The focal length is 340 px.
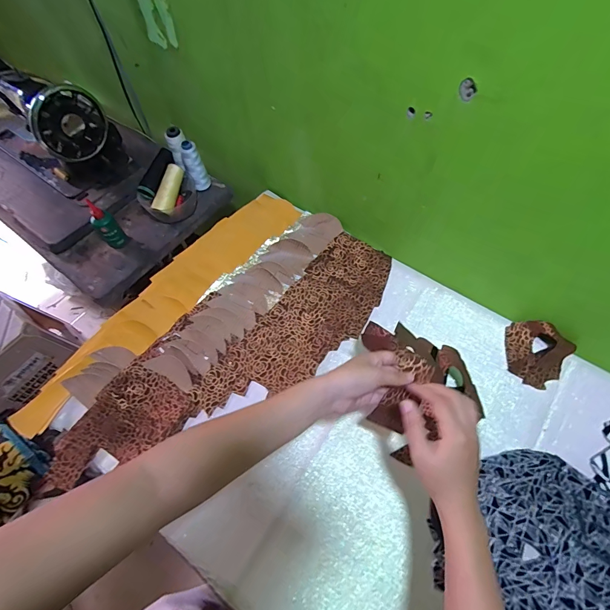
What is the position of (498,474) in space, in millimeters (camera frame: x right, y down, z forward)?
(269, 237, 480)

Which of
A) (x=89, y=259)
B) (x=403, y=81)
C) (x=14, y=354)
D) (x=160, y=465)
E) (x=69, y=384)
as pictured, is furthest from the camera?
(x=14, y=354)

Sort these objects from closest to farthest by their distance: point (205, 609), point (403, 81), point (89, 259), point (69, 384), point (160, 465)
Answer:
point (160, 465) < point (403, 81) < point (205, 609) < point (69, 384) < point (89, 259)

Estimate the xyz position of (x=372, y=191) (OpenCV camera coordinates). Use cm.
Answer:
(12.2, -20.6, 62.5)

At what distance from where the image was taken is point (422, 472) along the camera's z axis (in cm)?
34.5

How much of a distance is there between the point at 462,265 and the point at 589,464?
1.130ft

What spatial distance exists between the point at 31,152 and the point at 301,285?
0.85 m

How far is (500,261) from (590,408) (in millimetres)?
274

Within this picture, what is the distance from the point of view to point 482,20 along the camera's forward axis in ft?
1.20

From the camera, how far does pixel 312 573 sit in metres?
0.46

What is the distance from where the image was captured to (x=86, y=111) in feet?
2.34

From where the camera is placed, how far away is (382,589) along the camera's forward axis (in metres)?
0.45

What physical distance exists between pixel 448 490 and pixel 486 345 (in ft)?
1.13

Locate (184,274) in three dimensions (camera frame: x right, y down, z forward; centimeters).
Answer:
(-24.2, -6.2, 69.3)

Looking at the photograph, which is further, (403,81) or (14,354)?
(14,354)

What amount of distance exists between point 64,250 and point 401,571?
0.86m

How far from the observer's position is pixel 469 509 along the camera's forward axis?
12.82 inches

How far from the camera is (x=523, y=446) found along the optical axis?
0.52m

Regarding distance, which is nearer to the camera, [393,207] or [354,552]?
[354,552]

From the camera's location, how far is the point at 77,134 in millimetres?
787

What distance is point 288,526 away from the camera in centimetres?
48.6

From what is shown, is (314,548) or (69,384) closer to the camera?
(314,548)

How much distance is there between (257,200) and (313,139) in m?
0.21
